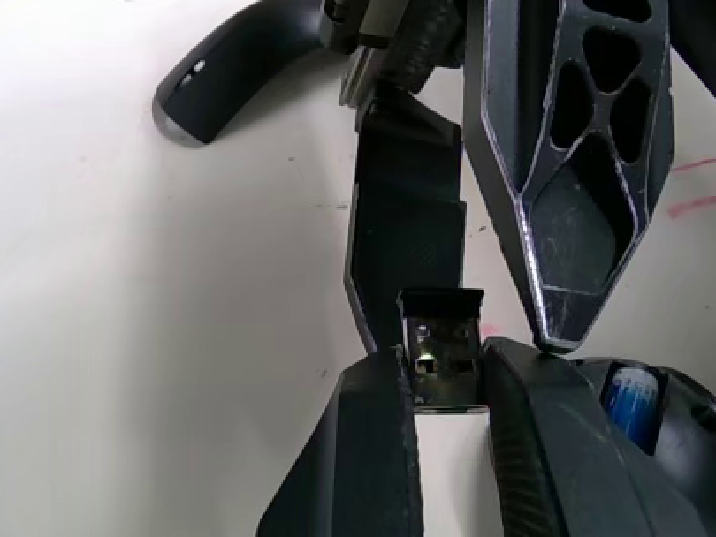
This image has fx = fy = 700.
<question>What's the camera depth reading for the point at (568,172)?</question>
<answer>About 3.8 inches.</answer>
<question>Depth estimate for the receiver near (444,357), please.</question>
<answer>About 3.8 inches.</answer>
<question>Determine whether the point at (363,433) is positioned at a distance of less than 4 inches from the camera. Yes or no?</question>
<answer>Yes.</answer>
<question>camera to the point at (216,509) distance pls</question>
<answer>About 7.8 inches.</answer>
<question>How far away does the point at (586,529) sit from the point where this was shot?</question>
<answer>About 2.4 inches.</answer>
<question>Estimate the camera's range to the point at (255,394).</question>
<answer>About 8.7 inches.</answer>
